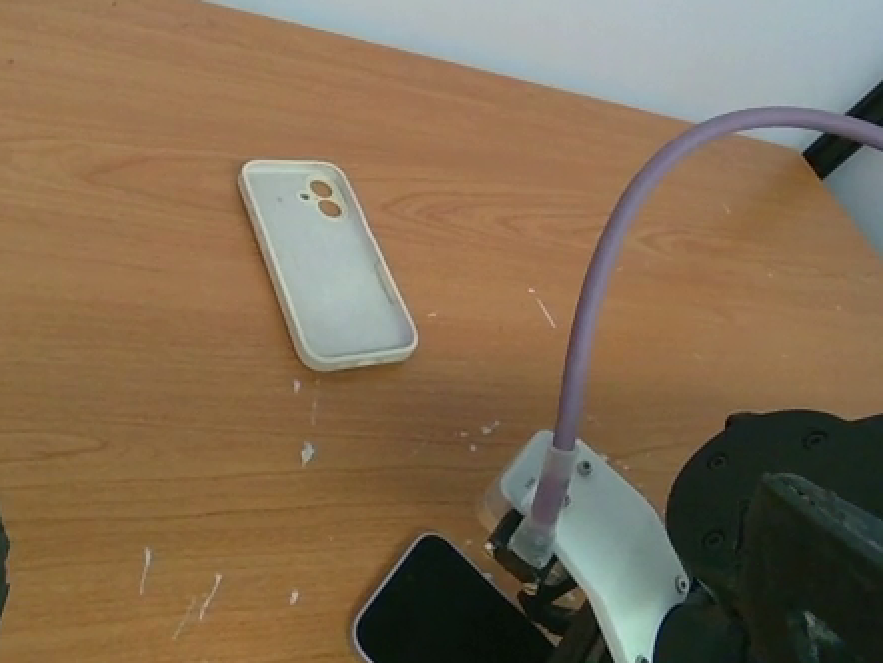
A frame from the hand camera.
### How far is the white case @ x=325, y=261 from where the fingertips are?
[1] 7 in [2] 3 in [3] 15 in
[3]

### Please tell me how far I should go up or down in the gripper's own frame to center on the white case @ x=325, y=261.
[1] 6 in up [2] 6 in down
[2]

